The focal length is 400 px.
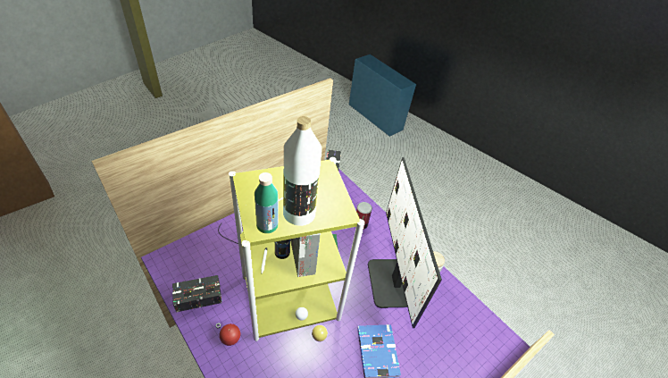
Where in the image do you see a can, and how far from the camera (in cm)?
(364,213), 172.2 cm

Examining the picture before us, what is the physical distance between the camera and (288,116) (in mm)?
1785

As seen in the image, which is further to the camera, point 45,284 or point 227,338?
point 45,284

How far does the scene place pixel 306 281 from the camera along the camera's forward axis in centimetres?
126.3

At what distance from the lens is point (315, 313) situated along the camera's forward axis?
1.492 m

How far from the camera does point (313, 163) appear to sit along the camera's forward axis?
0.910m

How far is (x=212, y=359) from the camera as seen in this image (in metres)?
1.352

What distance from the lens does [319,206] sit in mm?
1109

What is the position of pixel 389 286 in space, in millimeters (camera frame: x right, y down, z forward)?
(223, 392, 1611)

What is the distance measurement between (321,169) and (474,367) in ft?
2.960

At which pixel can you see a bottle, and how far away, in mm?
(266, 205), 947 mm

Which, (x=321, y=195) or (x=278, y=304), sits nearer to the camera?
(x=321, y=195)

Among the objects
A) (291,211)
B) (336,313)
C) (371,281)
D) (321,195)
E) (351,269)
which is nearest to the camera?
(291,211)

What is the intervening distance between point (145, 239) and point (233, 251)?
39.5cm

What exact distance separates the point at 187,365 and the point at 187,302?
90.9 cm

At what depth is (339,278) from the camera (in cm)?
128.2

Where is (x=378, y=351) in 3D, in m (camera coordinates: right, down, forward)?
(0.155, 0.574, 1.410)

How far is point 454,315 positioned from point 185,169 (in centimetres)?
121.0

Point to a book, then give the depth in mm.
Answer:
[378,352], 1408 mm

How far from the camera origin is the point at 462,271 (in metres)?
2.714
